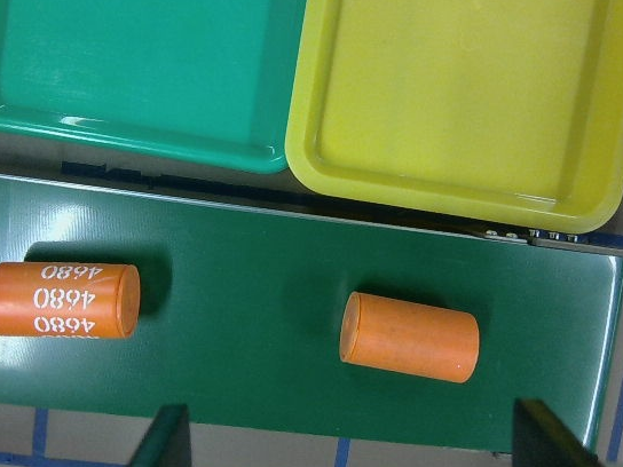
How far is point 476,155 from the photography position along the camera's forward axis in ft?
1.386

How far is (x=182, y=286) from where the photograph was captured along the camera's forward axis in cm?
35.6

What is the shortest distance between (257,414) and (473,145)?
10.26 inches

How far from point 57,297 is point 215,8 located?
23.4 centimetres

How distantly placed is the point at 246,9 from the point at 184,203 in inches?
6.30

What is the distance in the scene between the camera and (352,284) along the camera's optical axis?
363mm

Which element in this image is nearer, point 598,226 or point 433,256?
point 433,256

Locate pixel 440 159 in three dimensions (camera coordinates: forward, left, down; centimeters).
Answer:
(42.1, -10.2, -5.8)

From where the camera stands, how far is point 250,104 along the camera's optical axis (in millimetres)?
405

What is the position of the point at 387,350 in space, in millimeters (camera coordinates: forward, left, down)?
(345, -49, 76)

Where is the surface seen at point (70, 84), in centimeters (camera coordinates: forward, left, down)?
(39.4, 18.0, -11.2)

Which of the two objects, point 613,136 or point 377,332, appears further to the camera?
point 613,136

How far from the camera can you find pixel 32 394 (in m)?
0.360

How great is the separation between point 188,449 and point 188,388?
0.228 m

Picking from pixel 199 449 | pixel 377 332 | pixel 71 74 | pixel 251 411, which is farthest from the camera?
pixel 199 449

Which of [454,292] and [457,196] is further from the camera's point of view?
[457,196]

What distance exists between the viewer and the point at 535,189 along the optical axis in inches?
16.91

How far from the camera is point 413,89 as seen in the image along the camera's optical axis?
41.2cm

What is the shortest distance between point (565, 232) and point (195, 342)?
0.287 meters

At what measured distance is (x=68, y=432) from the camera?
1.407 feet

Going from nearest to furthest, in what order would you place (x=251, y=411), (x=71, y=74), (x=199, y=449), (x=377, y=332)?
(x=377, y=332) < (x=251, y=411) < (x=71, y=74) < (x=199, y=449)

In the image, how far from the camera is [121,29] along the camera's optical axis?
39.2 cm

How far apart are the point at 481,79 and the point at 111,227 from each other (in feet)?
0.972
